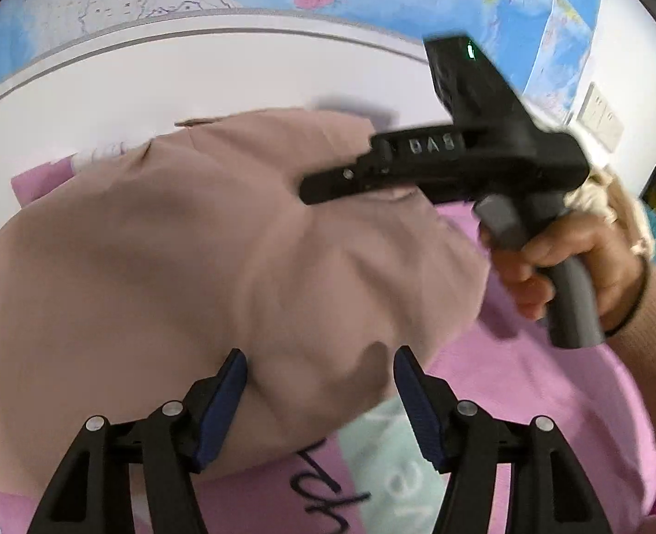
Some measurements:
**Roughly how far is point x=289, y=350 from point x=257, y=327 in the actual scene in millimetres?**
About 17 millimeters.

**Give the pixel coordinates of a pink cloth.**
x=526, y=402

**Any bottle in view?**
No.

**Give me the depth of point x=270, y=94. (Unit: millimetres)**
About 209 millimeters.

